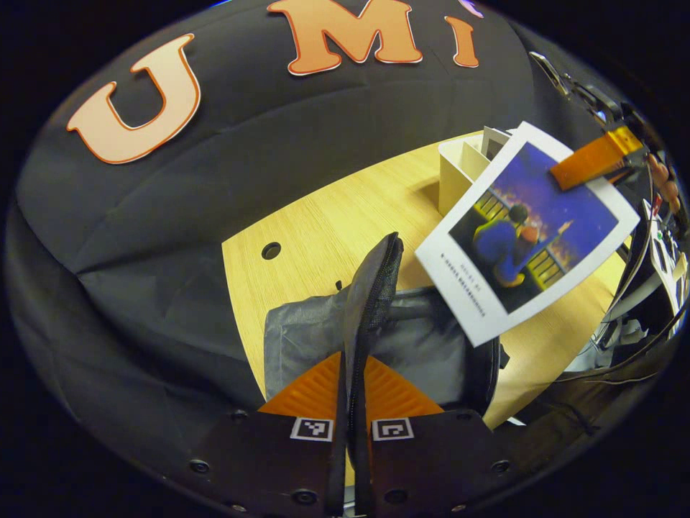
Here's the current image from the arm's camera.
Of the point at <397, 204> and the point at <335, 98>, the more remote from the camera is the point at <397, 204>.
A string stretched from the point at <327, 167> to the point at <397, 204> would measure 236 millimetres.
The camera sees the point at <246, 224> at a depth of 644 millimetres.
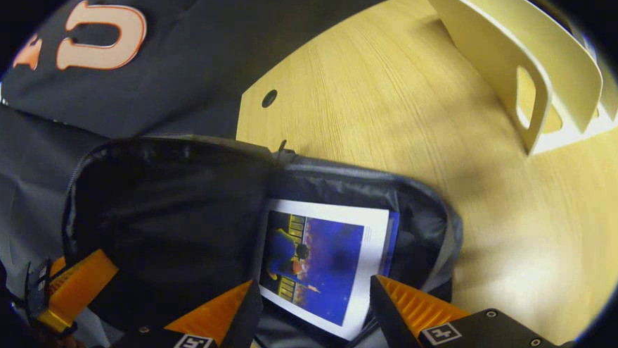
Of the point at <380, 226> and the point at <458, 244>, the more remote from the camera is the point at <380, 226>.
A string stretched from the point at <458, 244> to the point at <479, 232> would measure 31 millimetres.
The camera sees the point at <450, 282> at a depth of 165 millimetres.
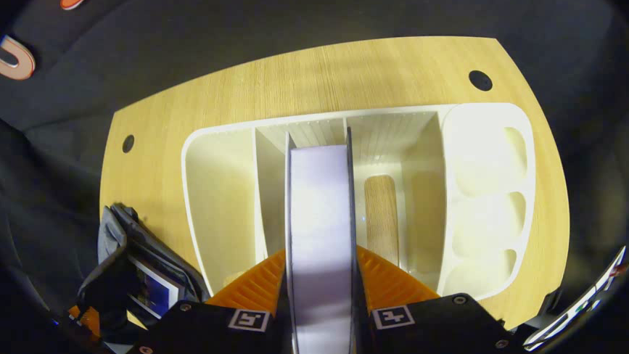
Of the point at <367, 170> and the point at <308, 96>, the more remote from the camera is the point at <308, 96>.
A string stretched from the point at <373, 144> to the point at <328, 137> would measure 63 millimetres.
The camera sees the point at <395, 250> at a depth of 324 millimetres.
